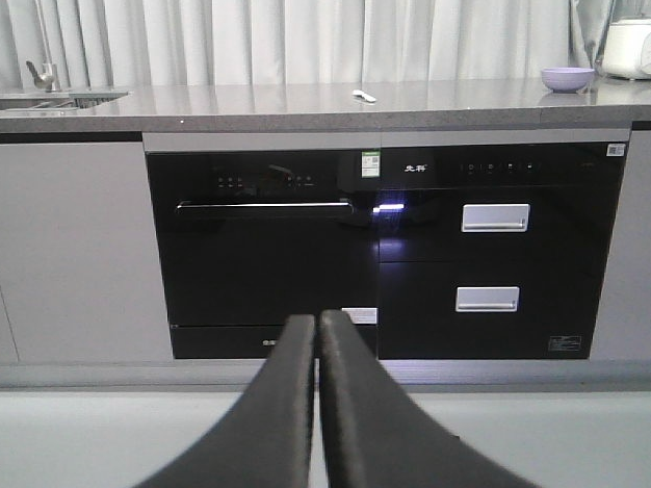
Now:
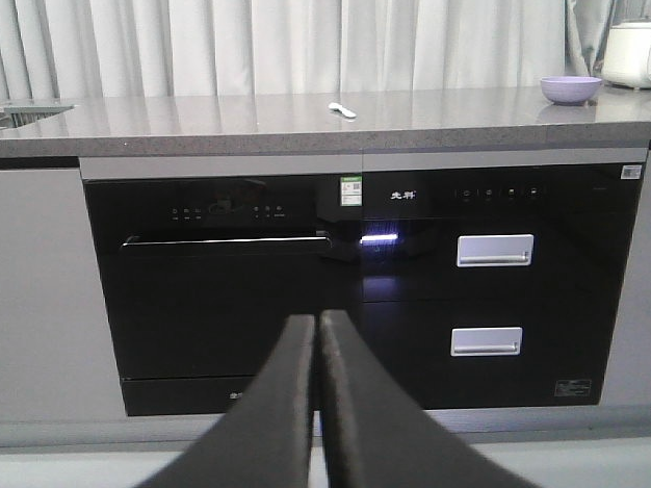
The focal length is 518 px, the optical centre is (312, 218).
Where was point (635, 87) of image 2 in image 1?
[631, 79]
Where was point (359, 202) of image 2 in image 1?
[377, 174]
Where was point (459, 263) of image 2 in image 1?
[463, 229]
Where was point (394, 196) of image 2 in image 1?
[408, 169]
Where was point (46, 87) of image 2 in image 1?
[102, 77]
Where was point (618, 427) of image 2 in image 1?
[606, 381]
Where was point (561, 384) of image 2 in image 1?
[554, 339]
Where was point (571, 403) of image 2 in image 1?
[563, 357]
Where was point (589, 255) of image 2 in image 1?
[578, 223]
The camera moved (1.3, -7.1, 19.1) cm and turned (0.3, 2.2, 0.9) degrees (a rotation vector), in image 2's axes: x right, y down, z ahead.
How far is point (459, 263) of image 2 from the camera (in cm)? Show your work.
In image 1: (463, 229)
Lens distortion: small
With the camera's turn undone = (463, 229) rotated by (-0.3, -2.2, -0.9) degrees = (442, 229)
Shift in y = 229 - 263 = -34 px
Pixels from centre = 229 - 218 = 11 px
Depth = (focal length × move down - pixels from centre × move ahead) / shift = (518 × (-7.1) - 11 × 19.1) / (-34) = (-3677.8 - 210.1) / (-34) = -3887.9 / (-34) = 114.4 cm
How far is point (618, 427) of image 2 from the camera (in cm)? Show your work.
In image 1: (606, 381)
Lens distortion: small
With the camera's turn undone = (606, 381) rotated by (-0.3, -2.2, -0.9) degrees = (583, 376)
Shift in y = 376 - 427 = -51 px
Pixels from centre = 376 - 218 = 158 px
Depth = (focal length × move down - pixels from centre × move ahead) / shift = (518 × (-7.1) - 158 × 19.1) / (-51) = (-3677.8 - 3017.8) / (-51) = -6695.6 / (-51) = 131.3 cm
